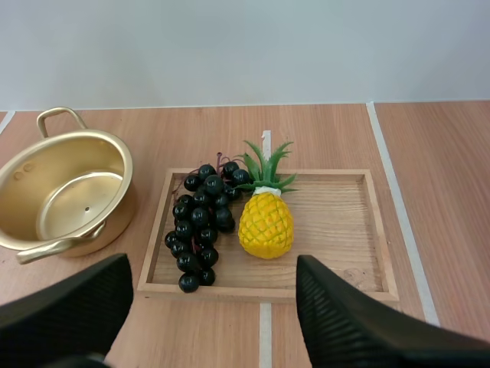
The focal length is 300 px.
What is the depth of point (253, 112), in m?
0.479
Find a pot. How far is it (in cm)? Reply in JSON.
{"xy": [66, 191], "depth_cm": 40.6}
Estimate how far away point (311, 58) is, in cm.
41.6
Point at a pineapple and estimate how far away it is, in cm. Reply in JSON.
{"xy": [266, 234], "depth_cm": 28.6}
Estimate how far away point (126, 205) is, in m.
0.352
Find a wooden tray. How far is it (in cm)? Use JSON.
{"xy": [334, 208], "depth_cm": 36.0}
